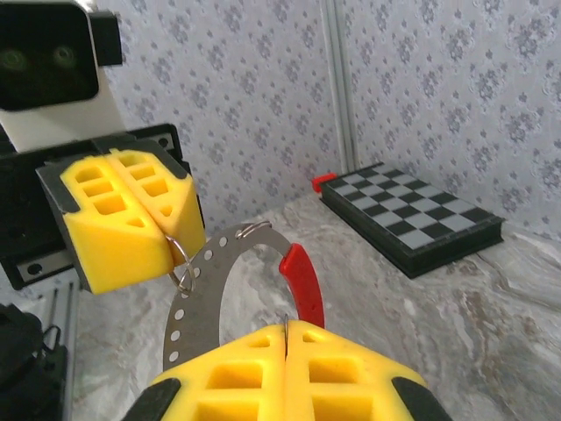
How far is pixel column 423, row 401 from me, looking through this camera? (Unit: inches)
2.2 inches.

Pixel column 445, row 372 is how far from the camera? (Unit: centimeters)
38.1 centimeters.

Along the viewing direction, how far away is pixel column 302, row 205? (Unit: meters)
0.823 meters.

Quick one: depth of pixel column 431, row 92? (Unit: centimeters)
66.3 centimeters.

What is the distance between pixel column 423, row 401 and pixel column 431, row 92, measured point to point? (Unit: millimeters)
713 millimeters.

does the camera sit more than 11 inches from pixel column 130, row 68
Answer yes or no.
Yes.

